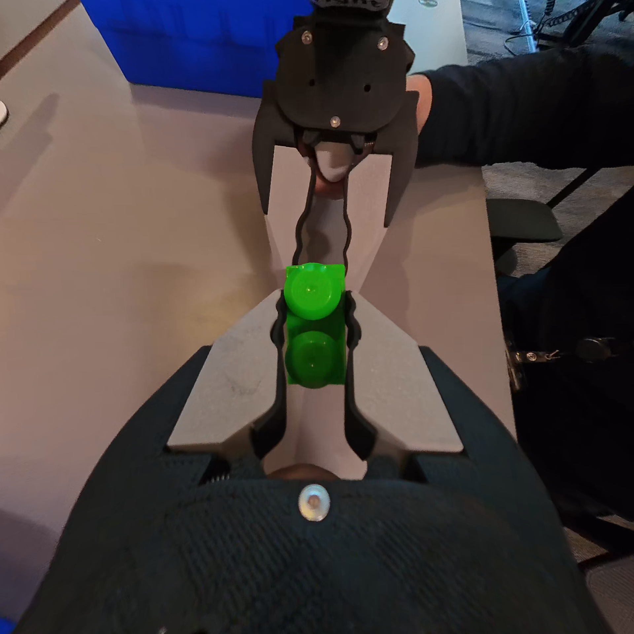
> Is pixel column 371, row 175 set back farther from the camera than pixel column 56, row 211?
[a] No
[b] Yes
a
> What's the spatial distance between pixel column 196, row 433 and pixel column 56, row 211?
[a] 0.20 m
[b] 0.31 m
b
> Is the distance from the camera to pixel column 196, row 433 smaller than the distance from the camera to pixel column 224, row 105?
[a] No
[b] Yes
b
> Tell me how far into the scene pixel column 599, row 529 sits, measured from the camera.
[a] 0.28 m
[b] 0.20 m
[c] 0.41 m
c
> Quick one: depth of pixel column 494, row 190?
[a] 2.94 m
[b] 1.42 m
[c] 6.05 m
b
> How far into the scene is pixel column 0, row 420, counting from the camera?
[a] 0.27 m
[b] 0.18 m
b
